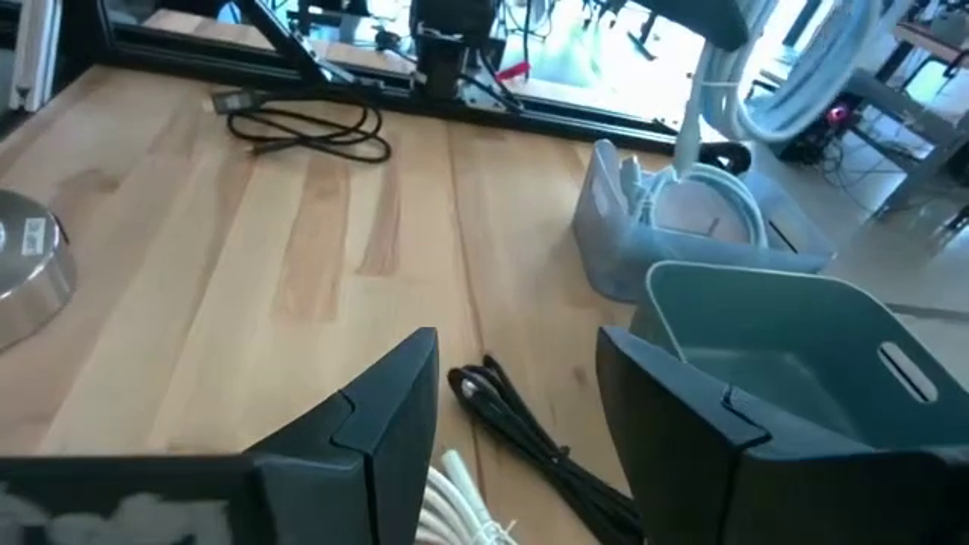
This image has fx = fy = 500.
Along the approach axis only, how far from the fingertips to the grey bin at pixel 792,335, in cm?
26.5 centimeters
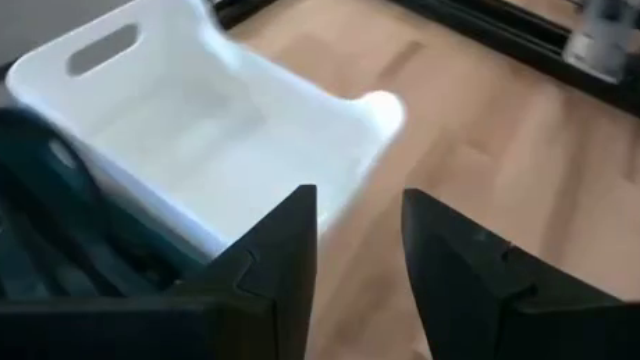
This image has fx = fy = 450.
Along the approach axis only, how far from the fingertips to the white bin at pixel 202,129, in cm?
21.7 centimeters
